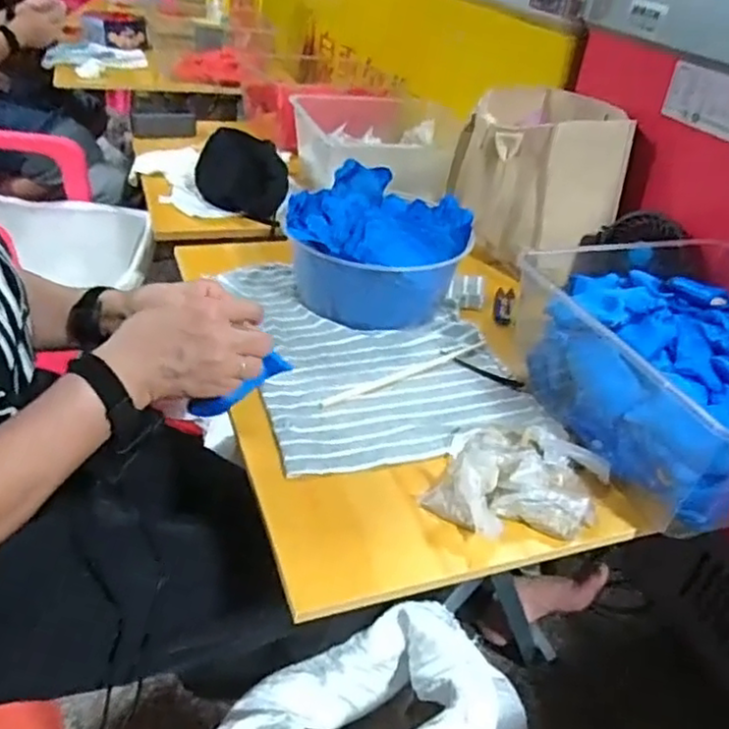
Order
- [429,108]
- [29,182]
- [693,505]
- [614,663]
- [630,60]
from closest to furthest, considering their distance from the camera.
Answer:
[693,505], [630,60], [614,663], [429,108], [29,182]

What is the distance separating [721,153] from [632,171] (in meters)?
0.17

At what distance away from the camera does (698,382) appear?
24.46 inches

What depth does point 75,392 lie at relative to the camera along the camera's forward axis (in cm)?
51.6

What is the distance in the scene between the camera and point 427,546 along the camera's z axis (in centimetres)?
55.4

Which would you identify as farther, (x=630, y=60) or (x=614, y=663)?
(x=614, y=663)

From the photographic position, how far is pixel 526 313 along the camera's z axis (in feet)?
2.53

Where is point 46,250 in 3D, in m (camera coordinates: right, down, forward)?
(-0.620, -0.223, 1.320)

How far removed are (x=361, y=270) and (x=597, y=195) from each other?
43.6 centimetres

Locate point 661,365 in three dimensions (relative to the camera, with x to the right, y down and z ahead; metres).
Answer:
(0.279, 0.001, 0.635)

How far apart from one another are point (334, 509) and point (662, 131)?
800 millimetres

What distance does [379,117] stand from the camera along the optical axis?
1.69m

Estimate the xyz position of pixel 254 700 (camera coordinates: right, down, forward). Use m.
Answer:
(-0.113, 0.349, 0.701)

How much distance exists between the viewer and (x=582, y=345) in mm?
676

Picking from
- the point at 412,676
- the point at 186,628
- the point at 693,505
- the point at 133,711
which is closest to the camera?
the point at 693,505

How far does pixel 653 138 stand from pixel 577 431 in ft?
1.90

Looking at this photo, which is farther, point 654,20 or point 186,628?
point 654,20

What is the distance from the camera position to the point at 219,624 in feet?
2.10

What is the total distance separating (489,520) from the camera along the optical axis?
22.06 inches

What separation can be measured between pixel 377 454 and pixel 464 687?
261mm

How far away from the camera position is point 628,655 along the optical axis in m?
1.27

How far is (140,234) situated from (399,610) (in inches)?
43.46

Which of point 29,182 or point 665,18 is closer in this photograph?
point 665,18
